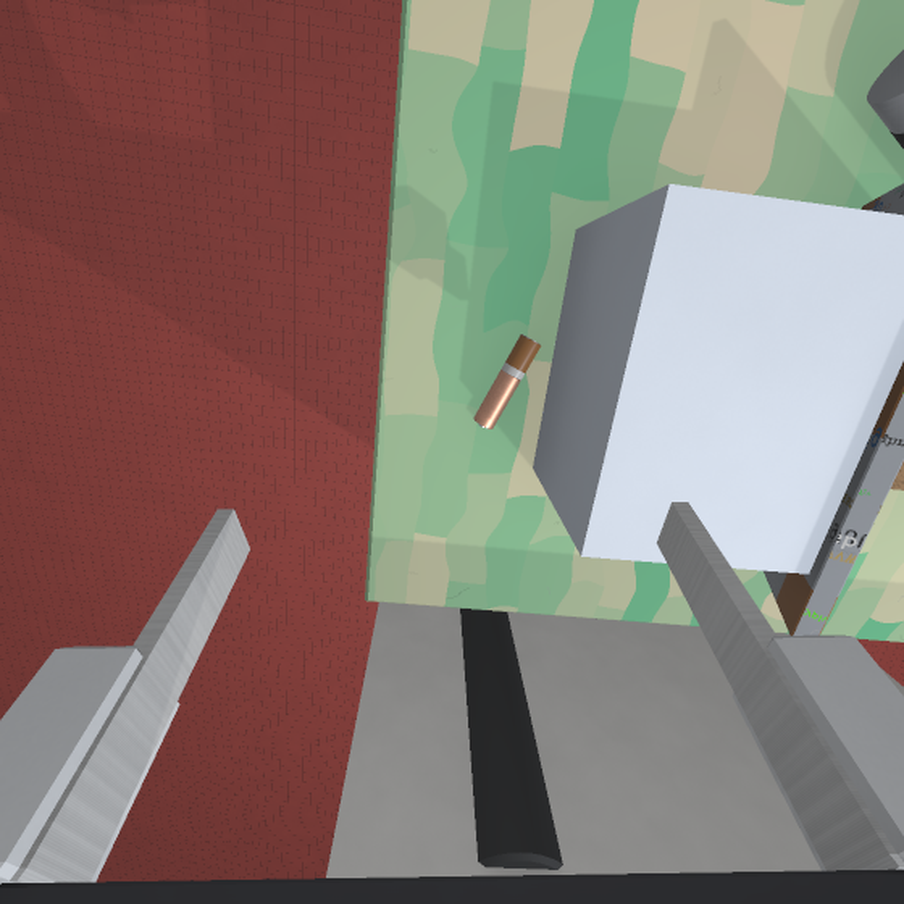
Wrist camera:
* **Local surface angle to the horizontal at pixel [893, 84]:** 90 deg
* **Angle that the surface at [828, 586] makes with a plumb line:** 64 deg
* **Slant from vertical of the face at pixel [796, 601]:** 25 deg
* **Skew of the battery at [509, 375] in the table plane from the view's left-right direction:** 62 deg
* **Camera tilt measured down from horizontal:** 70 deg
